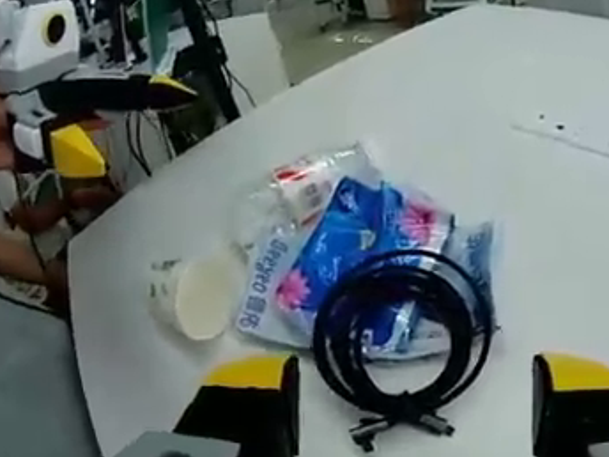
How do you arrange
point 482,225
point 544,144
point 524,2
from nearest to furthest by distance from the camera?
point 482,225
point 544,144
point 524,2

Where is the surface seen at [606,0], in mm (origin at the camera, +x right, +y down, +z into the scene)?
(751, -600, 595)

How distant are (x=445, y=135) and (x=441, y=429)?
33.8 centimetres

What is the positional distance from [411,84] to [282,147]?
0.235 m

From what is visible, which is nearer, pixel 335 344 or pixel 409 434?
pixel 409 434

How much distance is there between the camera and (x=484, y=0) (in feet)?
6.816

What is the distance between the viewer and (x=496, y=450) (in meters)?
0.172

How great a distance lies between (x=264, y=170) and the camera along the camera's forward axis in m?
0.495

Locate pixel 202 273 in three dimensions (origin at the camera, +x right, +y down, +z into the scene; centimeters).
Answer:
(-8.7, 3.8, 30.5)

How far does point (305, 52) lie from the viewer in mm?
3569

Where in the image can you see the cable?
[402, 326]

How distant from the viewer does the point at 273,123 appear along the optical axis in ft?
1.989

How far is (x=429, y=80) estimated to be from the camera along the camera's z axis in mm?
546

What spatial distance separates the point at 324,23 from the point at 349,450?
4923 mm

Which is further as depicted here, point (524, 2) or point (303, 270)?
point (524, 2)

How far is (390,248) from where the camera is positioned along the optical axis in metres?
0.272

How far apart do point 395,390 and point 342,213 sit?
15.3 cm

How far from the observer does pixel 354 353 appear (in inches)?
9.18
